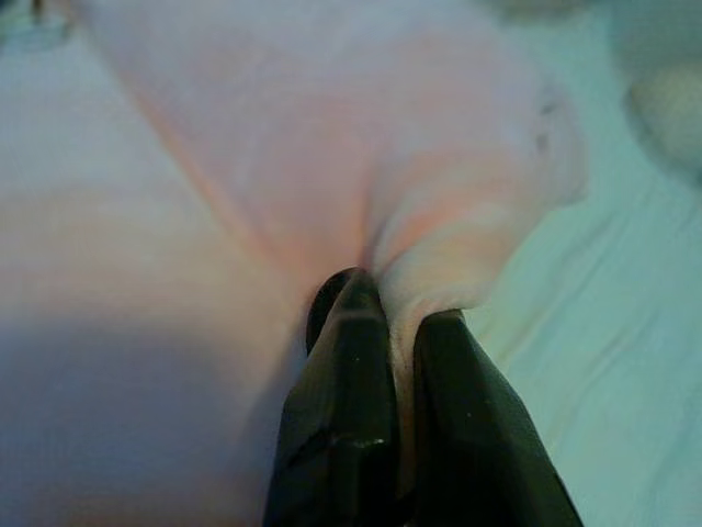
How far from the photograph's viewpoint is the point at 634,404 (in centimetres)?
40.9

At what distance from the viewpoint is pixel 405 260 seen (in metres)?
0.099

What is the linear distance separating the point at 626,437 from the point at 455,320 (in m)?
0.411

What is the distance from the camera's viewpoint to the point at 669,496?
0.381 metres

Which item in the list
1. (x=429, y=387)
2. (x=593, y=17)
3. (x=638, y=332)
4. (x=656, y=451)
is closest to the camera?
(x=429, y=387)

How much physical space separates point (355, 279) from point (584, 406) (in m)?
0.371

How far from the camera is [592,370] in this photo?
15.70 inches

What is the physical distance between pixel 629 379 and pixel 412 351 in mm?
447

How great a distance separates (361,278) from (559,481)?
4.4cm

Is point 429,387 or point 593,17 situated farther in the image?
point 593,17

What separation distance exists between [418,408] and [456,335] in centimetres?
1.3

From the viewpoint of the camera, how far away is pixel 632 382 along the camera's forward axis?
422mm

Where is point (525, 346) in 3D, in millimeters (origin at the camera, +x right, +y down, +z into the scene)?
(145, 69, 365)

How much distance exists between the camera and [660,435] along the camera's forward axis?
41.1cm

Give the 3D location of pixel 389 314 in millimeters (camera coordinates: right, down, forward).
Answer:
(6, 9, 74)

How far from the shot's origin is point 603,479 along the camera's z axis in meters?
0.349

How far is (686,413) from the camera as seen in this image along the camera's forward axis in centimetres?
44.6

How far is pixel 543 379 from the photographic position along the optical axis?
361 mm

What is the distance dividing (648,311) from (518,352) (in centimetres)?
24.4

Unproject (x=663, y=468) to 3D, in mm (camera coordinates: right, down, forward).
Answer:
(278, 183, 392)

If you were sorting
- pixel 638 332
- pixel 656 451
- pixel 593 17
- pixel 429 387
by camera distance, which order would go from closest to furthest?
pixel 429 387
pixel 656 451
pixel 638 332
pixel 593 17
